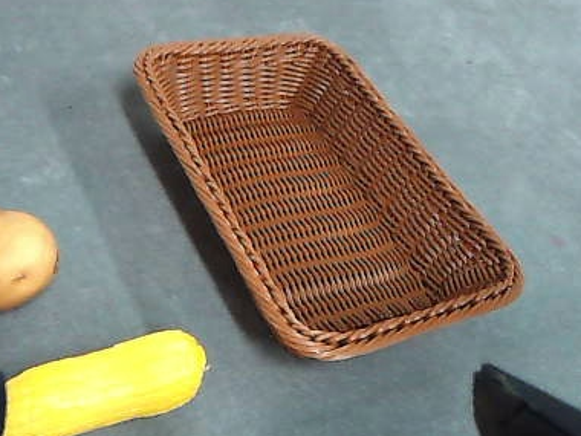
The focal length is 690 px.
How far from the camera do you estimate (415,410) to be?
1.519 feet

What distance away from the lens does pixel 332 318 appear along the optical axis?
0.481 metres

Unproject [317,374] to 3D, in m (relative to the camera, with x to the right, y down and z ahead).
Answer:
(0.018, 0.104, 0.459)

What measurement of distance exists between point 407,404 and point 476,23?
55.5cm

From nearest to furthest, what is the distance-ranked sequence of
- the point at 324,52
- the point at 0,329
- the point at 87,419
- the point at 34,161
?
the point at 87,419 < the point at 0,329 < the point at 34,161 < the point at 324,52

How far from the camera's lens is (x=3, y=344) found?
403 millimetres

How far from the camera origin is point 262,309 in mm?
408

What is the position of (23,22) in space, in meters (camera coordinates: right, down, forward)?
(-0.237, -0.174, 0.613)

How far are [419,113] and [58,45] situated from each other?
0.347 meters

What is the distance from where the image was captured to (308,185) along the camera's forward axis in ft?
1.866

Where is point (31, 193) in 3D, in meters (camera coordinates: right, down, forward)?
(-0.185, -0.018, 0.488)

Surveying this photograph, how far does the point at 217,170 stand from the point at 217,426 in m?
0.215

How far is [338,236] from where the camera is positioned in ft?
1.768

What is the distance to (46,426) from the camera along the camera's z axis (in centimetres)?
34.6

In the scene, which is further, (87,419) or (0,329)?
(0,329)

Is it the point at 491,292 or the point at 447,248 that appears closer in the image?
the point at 491,292

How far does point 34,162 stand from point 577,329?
437 millimetres

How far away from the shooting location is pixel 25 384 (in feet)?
1.144

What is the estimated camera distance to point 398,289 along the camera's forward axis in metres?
0.518

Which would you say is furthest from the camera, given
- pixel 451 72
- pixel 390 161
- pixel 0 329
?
pixel 451 72

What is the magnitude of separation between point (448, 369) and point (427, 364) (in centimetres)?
1.6

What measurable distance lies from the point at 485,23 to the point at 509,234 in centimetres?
36.0
